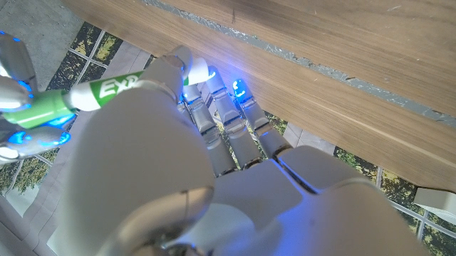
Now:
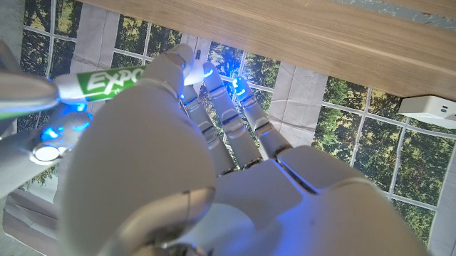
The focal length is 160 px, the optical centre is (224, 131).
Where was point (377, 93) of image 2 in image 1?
[388, 175]
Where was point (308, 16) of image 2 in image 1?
[316, 89]
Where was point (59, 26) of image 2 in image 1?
[98, 54]
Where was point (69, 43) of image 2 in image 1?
[100, 68]
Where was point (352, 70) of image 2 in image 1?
[360, 146]
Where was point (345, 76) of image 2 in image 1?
[353, 150]
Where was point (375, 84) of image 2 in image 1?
[386, 166]
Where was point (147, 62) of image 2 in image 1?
hidden
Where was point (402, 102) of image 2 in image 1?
[417, 191]
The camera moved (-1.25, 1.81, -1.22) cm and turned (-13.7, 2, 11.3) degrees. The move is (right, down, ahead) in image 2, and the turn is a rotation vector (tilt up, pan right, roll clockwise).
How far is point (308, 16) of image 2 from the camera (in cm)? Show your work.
Same point in image 1: (316, 89)
Lens distortion: small, but non-square pixels can throw off triangulation
Depth ≈ 28.4 cm
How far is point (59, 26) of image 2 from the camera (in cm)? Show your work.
Same point in image 1: (98, 54)
Lens distortion: small, but non-square pixels can throw off triangulation
Depth ≈ 57.5 cm
